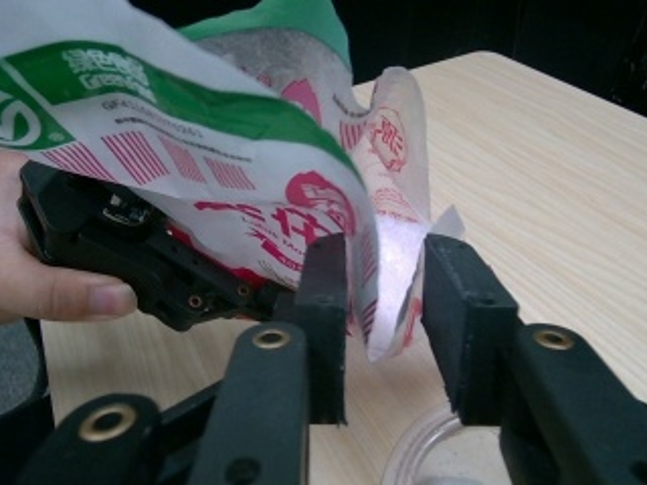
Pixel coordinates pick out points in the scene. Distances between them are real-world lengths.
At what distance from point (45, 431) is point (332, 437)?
0.222m

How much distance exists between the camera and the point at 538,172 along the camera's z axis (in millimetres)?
398

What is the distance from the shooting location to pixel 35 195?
6.46 inches

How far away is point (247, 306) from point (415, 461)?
92mm

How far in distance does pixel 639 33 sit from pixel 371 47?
880 millimetres

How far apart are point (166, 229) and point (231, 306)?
0.042m

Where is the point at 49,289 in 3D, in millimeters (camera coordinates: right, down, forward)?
(-103, 18, 170)

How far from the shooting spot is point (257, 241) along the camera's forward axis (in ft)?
0.548

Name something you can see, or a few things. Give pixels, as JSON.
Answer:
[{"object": "clear plastic container", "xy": [429, 451]}]

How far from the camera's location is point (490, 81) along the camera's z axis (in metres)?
0.538

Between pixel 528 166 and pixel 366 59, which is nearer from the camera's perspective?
pixel 528 166

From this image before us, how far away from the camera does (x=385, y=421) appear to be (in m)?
0.241

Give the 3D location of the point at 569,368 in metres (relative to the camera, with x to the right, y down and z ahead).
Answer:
(0.035, 0.018, 0.061)

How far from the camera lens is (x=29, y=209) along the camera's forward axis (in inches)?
7.04

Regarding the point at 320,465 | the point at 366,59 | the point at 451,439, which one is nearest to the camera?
the point at 451,439

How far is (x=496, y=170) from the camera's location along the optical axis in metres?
0.402

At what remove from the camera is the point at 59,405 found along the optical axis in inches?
10.24

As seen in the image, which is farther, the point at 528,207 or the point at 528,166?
the point at 528,166
